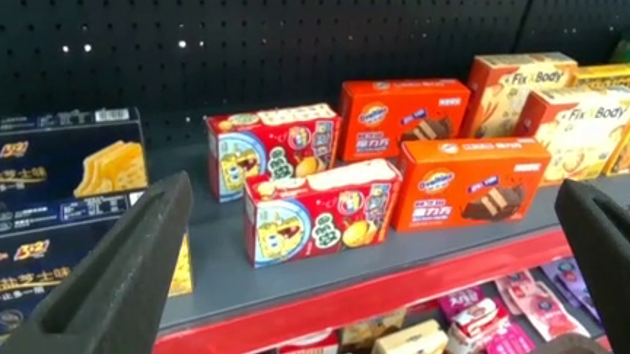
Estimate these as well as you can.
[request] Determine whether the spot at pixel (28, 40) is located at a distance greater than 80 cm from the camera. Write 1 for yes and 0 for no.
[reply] 0
